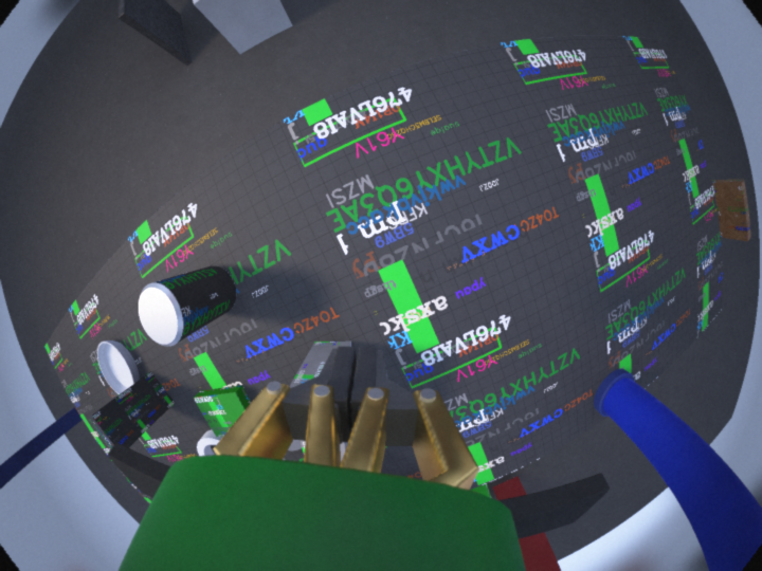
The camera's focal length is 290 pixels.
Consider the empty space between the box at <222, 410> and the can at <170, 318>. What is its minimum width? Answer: ~109 mm
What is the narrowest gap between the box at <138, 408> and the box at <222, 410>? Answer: ~79 mm
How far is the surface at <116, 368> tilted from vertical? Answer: ~88 degrees
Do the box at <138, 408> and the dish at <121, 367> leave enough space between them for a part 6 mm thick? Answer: yes
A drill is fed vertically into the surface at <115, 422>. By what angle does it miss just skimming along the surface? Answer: ~0 degrees
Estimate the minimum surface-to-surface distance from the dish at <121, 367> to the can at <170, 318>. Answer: ~218 mm
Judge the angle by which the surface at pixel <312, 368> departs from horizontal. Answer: ~90 degrees
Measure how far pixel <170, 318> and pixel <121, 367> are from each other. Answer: ~351 mm
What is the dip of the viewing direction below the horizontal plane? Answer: ~78 degrees
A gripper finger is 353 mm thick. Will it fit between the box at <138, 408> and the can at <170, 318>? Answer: no
